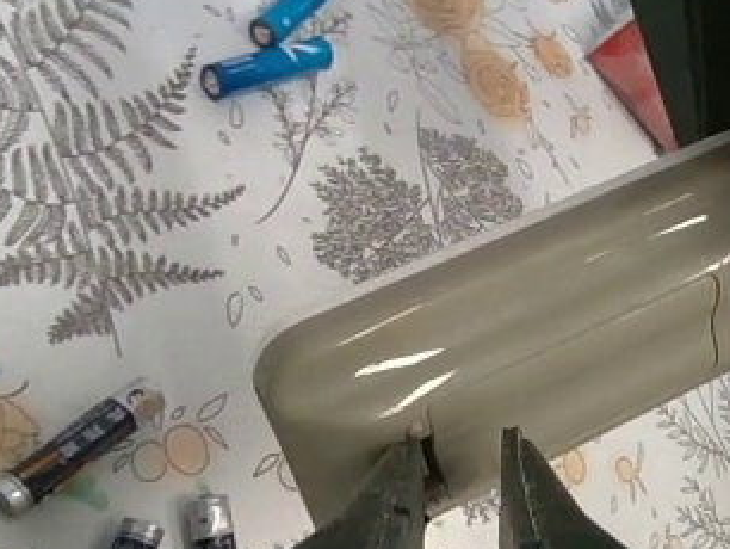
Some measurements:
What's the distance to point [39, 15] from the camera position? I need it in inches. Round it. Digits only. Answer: 10
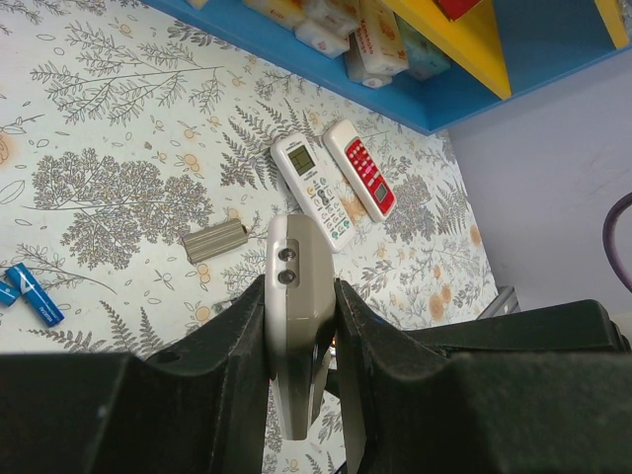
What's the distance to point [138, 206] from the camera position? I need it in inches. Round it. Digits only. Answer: 12
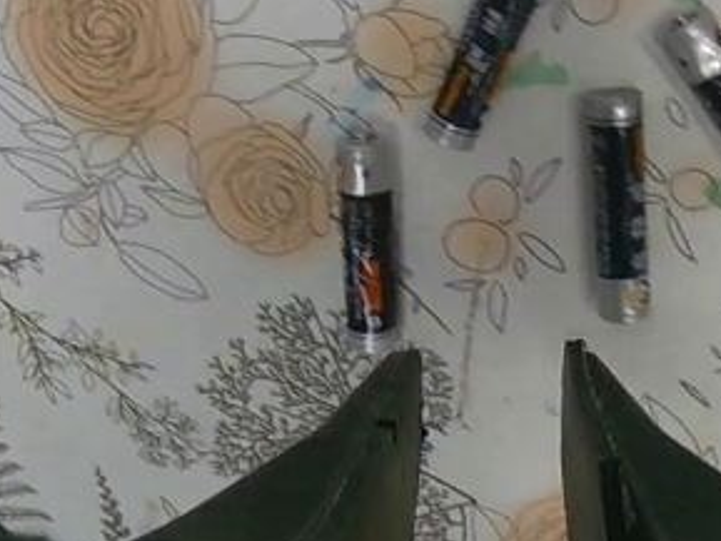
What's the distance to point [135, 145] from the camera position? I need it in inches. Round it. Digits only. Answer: 8
